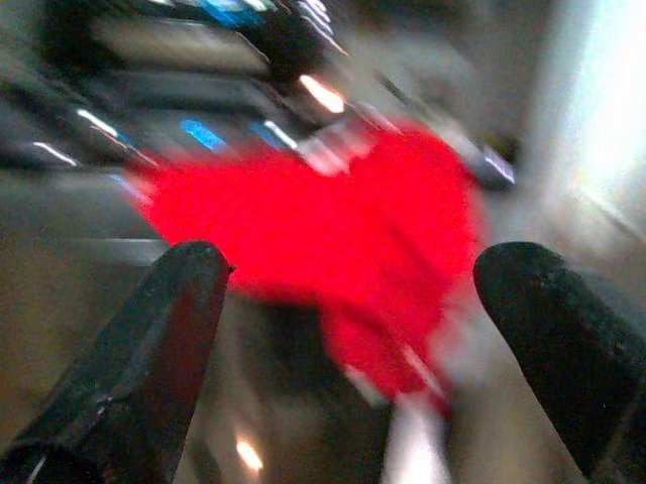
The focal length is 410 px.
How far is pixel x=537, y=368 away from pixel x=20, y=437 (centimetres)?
8.7
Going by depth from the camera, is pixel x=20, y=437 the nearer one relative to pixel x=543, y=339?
Yes.
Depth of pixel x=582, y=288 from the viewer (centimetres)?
7.2
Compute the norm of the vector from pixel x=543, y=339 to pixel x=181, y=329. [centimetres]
6.7
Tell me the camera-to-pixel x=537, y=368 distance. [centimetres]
8.2
